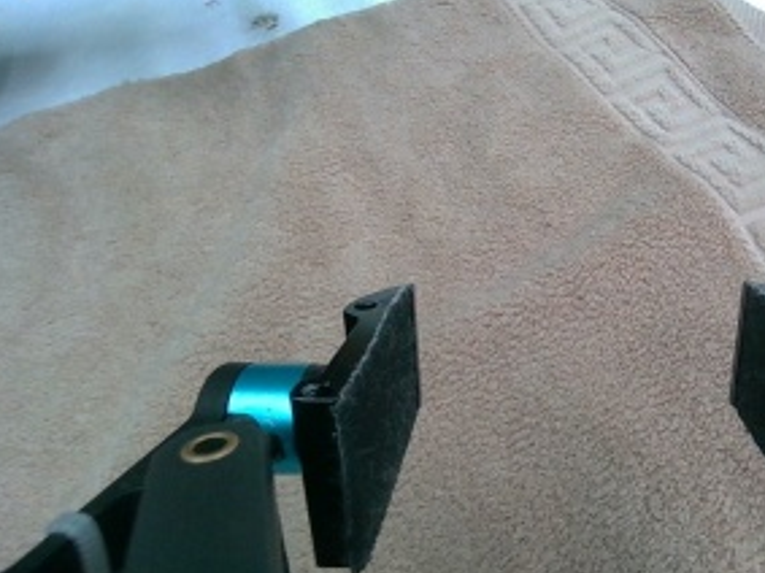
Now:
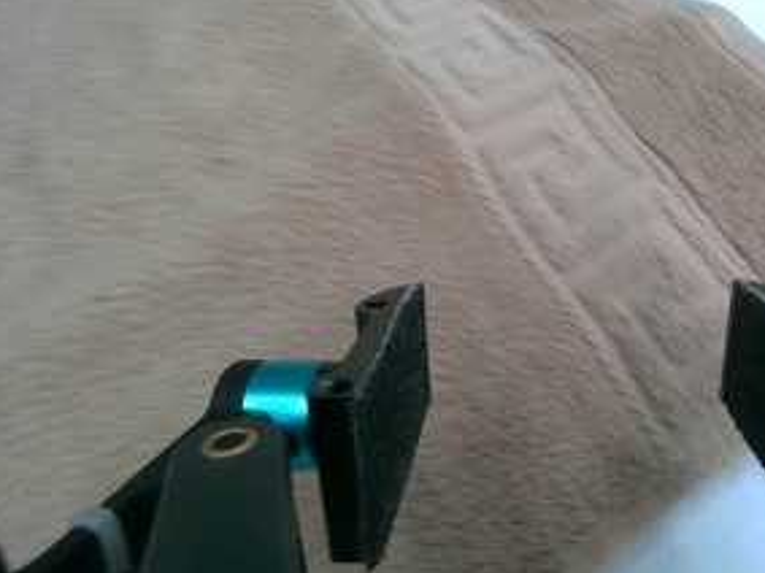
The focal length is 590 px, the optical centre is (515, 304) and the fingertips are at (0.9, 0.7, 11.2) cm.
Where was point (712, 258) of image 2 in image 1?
out of view
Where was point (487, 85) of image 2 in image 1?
[747, 179]
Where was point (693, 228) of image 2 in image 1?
out of view
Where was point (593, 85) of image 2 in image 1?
out of view
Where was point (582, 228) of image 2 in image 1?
out of view
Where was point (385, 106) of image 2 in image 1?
[673, 191]
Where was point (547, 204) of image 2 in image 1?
out of view
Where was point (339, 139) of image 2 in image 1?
[644, 213]
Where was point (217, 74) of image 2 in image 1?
[535, 162]
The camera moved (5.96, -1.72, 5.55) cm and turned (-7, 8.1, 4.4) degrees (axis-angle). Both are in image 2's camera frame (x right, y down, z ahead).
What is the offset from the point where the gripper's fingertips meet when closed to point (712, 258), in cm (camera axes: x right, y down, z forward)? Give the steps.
Match in image 1: out of view, so can't triangulate
Depth ~ 14.4 cm
Right of the camera = (x - centre x) * depth / focal length = (712 - 515) * 14.4 / 590 = 4.8 cm
Down from the camera = (y - centre y) * depth / focal length = (258 - 304) * 14.4 / 590 = -1.1 cm
Offset = (right, down, depth) - fingertips = (4.8, -1.1, 14.4) - (0.9, 0.7, 11.2) = (3.9, -1.8, 3.2) cm
Between the fingers? no
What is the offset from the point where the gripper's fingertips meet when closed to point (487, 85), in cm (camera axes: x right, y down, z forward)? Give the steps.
Match in image 1: (747, 179)
Lens distortion: small
With the camera's turn undone = (747, 179) rotated by (7, -8.1, -4.4) degrees = (649, 94)
Parallax in x = 649 - 487 = 162 px
Pixels from centre = 649 - 515 = 134 px
Depth = (focal length * move right - pixels from centre * move ahead) / parallax = (590 * 5.96 - 134 * 5.55) / 162 = (3516.4 - 743.7) / 162 = 2772.7 / 162 = 17.1 cm
Right of the camera = (x - centre x) * depth / focal length = (487 - 515) * 17.1 / 590 = -0.8 cm
Down from the camera = (y - centre y) * depth / focal length = (85 - 304) * 17.1 / 590 = -6.3 cm
Offset = (right, down, depth) - fingertips = (-0.8, -6.3, 17.1) - (0.9, 0.7, 11.2) = (-1.7, -7.0, 5.9) cm
Between the fingers? no
